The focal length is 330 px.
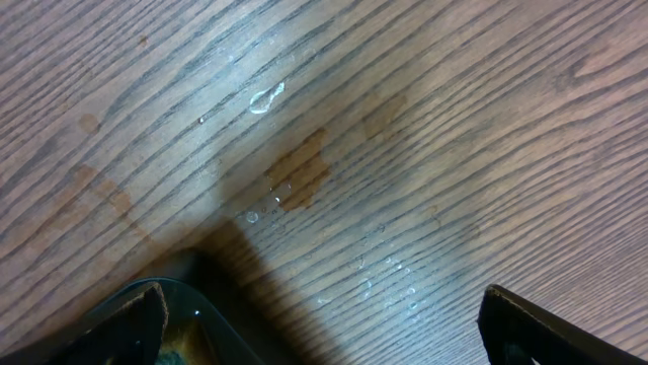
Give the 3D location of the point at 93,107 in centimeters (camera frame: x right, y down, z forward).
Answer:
(-11.2, -3.6, 16.0)

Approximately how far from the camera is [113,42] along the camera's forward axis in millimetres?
153

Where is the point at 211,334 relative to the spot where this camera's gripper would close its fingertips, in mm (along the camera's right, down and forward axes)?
(-48, 32, 49)

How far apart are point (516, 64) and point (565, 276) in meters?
0.134

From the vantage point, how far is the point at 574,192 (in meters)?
0.188

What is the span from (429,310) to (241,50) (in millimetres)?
183

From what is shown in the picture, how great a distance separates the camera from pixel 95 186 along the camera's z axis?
0.558 feet

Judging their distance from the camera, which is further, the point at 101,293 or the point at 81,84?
the point at 101,293

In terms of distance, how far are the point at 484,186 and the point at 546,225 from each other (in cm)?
4.8

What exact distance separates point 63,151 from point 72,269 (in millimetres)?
67

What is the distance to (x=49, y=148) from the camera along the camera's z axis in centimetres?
16.4

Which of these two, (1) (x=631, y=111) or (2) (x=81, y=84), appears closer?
(2) (x=81, y=84)

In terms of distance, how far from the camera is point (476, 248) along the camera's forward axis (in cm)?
19.3

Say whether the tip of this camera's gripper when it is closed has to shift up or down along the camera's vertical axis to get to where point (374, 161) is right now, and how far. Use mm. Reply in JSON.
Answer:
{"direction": "up", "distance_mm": 45}

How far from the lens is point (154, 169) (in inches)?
6.69

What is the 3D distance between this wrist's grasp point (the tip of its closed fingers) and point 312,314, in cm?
11.3

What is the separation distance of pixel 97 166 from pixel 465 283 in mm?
216

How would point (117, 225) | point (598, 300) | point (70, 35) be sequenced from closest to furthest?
1. point (70, 35)
2. point (117, 225)
3. point (598, 300)

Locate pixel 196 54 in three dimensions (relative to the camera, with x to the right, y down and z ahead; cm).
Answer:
(-6.0, -6.1, 15.7)

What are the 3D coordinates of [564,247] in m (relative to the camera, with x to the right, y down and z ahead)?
(0.147, 0.040, 0.197)

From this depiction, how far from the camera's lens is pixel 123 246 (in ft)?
0.589

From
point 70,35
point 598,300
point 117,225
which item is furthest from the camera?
point 598,300

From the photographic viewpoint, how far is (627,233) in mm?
197

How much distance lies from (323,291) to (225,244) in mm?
63

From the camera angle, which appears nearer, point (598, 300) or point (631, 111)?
point (631, 111)

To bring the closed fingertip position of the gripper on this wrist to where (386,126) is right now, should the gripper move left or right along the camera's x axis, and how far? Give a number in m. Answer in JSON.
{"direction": "right", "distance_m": 0.034}

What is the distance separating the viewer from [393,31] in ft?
0.524
